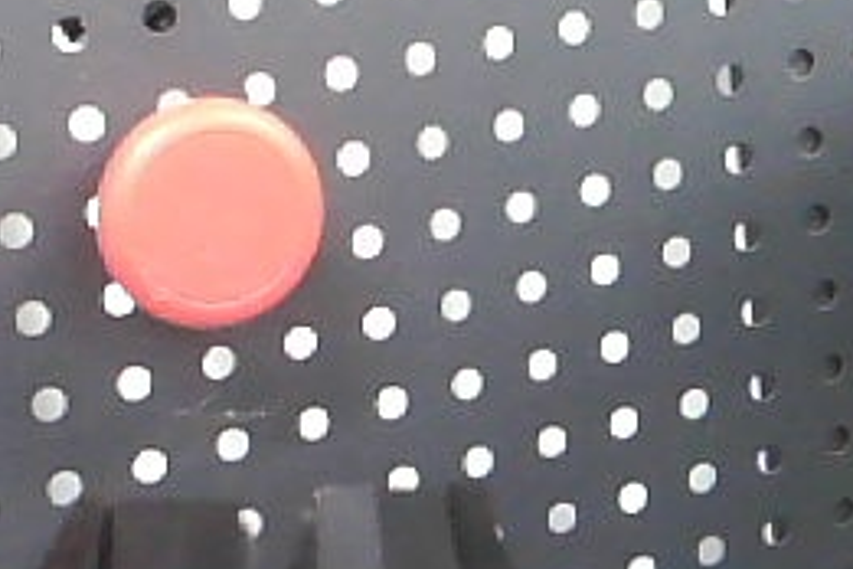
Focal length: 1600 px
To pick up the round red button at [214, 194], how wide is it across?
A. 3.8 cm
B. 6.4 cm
A.
